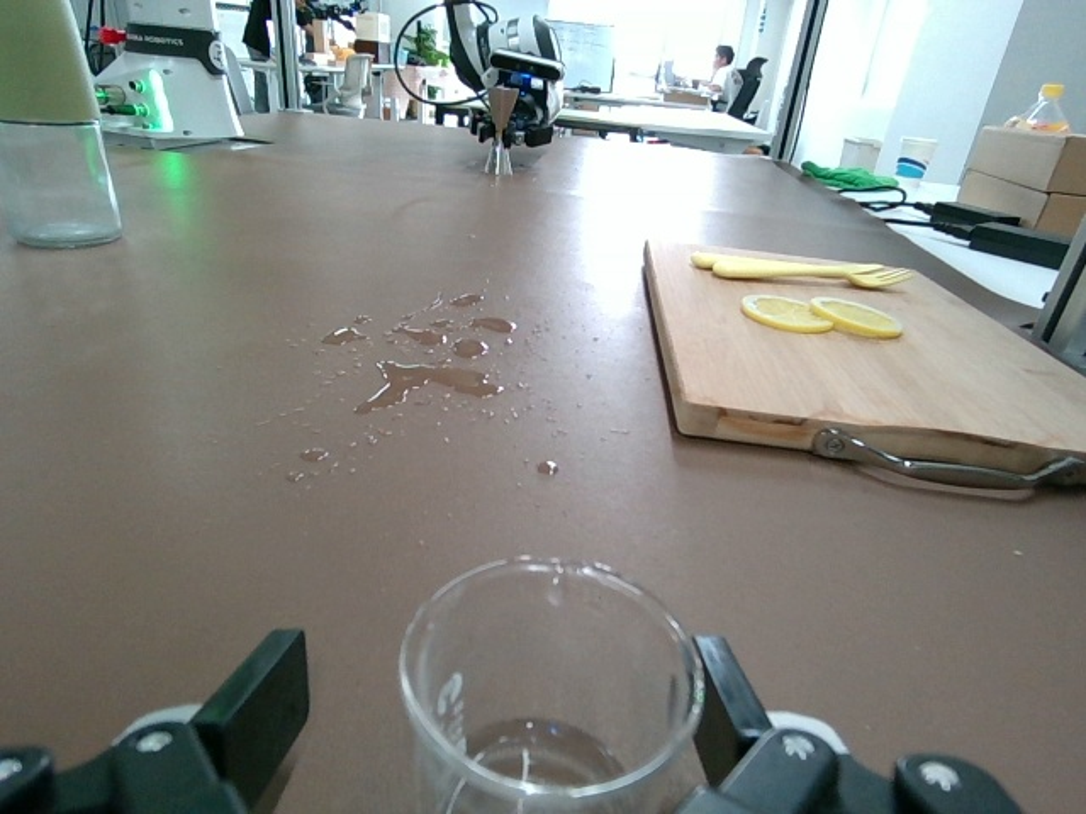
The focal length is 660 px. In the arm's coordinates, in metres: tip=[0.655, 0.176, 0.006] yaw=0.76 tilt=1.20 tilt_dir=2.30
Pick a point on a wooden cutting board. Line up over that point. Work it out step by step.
Wooden cutting board: pixel (959, 390)
Spot straight below the gripper: (504, 649)
Gap right in the image: about 0.223 m
Gap up in the image: about 0.179 m
Image right, in the arm's axes = (cos(yaw), sin(yaw)) = (cos(0.76), sin(0.76)) = (0.725, 0.689)
Image up, in the arm's axes = (-sin(yaw), cos(yaw)) = (-0.689, 0.725)
Move = gap right * image right + gap up * image up = 0.223 * (0.725, 0.689) + 0.179 * (-0.689, 0.725) = (0.038, 0.283) m
Goal = tip + move = (0.655, 0.176) + (0.038, 0.283) = (0.693, 0.459) m
Length of the move = sqrt(0.038^2 + 0.283^2) = 0.286 m
Lined up already (within 0.02 m)? 0.286 >= 0.02, so no
